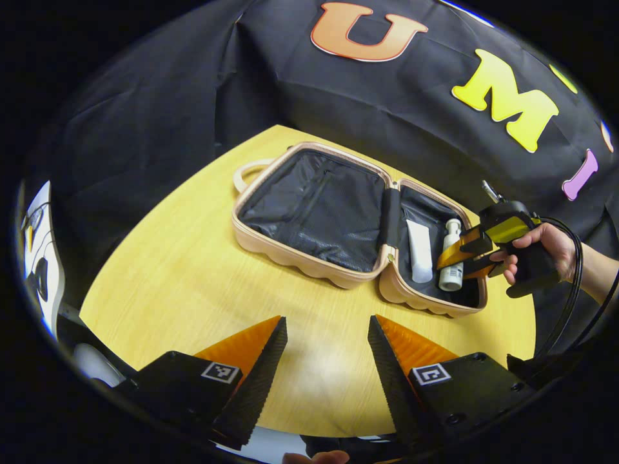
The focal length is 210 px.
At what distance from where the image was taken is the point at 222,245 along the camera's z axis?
0.905 ft

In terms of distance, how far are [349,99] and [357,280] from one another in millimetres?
528

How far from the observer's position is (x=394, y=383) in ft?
0.220

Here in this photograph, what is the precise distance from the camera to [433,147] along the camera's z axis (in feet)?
1.513

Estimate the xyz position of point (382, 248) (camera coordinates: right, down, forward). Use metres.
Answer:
(0.100, 0.026, 0.270)

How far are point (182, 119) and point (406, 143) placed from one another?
673mm

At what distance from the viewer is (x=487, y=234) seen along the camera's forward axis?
0.678ft

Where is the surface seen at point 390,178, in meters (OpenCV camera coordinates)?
(0.173, -0.132, 0.403)

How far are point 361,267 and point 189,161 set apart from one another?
64.5 cm

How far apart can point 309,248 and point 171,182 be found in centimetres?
62.2

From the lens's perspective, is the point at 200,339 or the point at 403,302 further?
the point at 403,302

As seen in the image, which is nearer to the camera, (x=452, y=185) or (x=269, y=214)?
(x=269, y=214)

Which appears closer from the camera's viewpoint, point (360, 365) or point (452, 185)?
point (360, 365)

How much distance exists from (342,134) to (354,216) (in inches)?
14.72

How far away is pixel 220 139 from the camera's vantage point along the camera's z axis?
59.4 cm

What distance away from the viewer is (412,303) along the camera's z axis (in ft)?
0.858

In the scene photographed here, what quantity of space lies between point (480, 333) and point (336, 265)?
0.382 metres

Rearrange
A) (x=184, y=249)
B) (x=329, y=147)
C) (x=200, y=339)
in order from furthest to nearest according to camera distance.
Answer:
(x=329, y=147), (x=184, y=249), (x=200, y=339)

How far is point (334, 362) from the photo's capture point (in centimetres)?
20.7

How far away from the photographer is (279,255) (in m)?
0.254

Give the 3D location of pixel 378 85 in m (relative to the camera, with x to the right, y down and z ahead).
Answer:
(0.162, -0.442, 0.381)

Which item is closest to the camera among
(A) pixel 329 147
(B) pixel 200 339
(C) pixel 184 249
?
(B) pixel 200 339

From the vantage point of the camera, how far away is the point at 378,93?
40.2 centimetres
